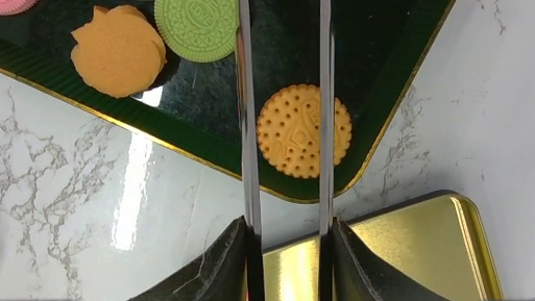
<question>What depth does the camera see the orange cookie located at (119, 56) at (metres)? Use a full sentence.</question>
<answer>In this image, the depth of the orange cookie located at (119, 56) is roughly 0.188 m.</answer>
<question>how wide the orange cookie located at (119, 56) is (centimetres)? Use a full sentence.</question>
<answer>From the image, the width of the orange cookie located at (119, 56) is estimated at 3.9 cm.</answer>
